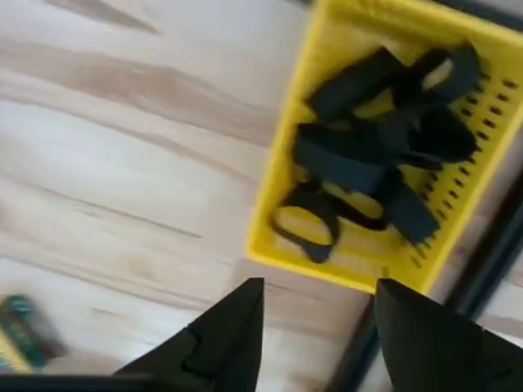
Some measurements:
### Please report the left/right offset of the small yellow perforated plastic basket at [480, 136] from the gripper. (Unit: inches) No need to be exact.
4 inches right

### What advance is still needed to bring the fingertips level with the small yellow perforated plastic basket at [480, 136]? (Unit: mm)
126 millimetres

